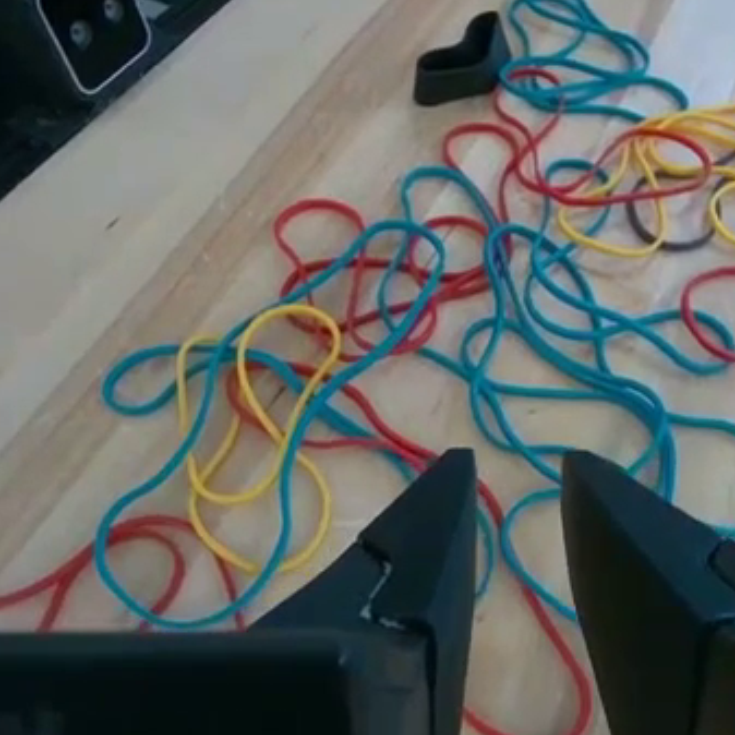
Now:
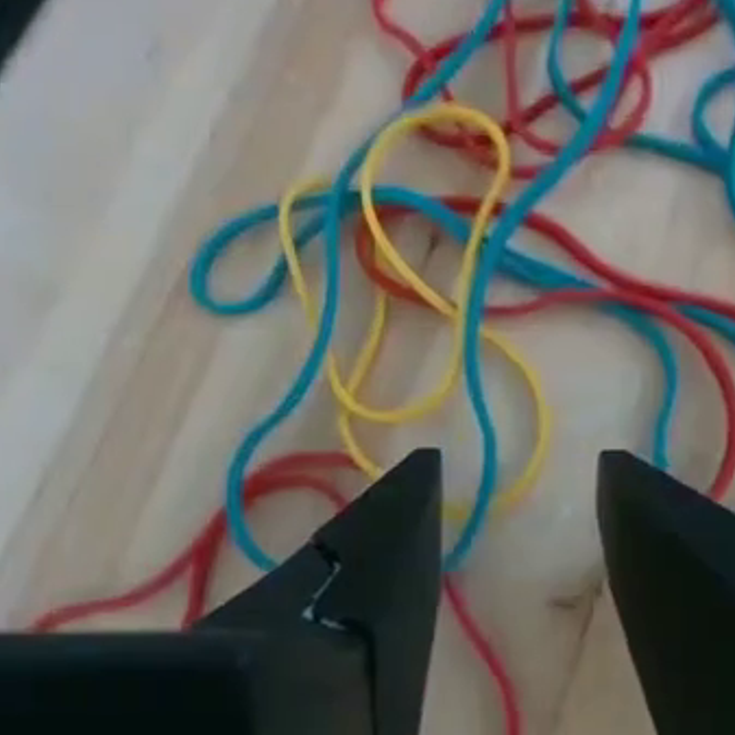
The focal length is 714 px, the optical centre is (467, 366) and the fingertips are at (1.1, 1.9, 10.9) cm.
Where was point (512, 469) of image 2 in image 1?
[296, 550]
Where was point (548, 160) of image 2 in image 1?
[364, 352]
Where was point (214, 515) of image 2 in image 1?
[82, 551]
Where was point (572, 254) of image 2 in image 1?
[367, 415]
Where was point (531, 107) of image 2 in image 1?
[361, 317]
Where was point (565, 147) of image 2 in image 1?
[377, 346]
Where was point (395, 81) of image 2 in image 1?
[278, 280]
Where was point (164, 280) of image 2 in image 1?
[83, 381]
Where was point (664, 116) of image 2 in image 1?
[443, 339]
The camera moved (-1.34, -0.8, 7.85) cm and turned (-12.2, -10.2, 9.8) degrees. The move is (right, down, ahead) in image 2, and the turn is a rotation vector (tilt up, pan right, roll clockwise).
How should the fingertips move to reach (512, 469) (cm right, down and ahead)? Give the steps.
Same point in image 1: (296, 550)
Lens distortion: small
Corrected for the turn = (296, 550) rotated by (12.2, 10.2, -9.8) degrees = (449, 406)
Parallax in x = 449 - 512 = -63 px
Pixels from centre = 449 - 467 = -18 px
Depth = (focal length * move right - pixels from centre * move ahead) / parallax = (714 * (-1.34) - (-18) * 7.85) / (-63) = (-956.76 - (-141.3)) / (-63) = -815.46 / (-63) = 12.9 cm
Right of the camera = (x - centre x) * depth / focal length = (512 - 467) * 12.9 / 714 = 0.8 cm
Down from the camera = (y - centre y) * depth / focal length = (469 - 366) * 12.9 / 714 = 1.9 cm
Offset = (right, down, depth) - fingertips = (0.8, 1.9, 12.9) - (1.1, 1.9, 10.9) = (-0.3, 0.0, 2.0) cm
Would closing now pinch that exact spot? no
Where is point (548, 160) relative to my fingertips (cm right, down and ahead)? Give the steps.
Same point in image 1: (364, 352)
Lens distortion: small
Corrected for the turn = (364, 352) rotated by (12.2, 10.2, -9.8) degrees = (477, 205)
Parallax in x = 477 - 548 = -71 px
Pixels from centre = 477 - 467 = 10 px
Depth = (focal length * move right - pixels from centre * move ahead) / parallax = (714 * (-1.34) - 10 * 7.85) / (-71) = (-956.76 - 78.5) / (-71) = -1035.26 / (-71) = 14.6 cm
Right of the camera = (x - centre x) * depth / focal length = (548 - 467) * 14.6 / 714 = 1.7 cm
Down from the camera = (y - centre y) * depth / focal length = (160 - 366) * 14.6 / 714 = -4.2 cm
Offset = (right, down, depth) - fingertips = (1.7, -4.2, 14.6) - (1.1, 1.9, 10.9) = (0.6, -6.1, 3.7) cm
Would closing now pinch that exact spot? no
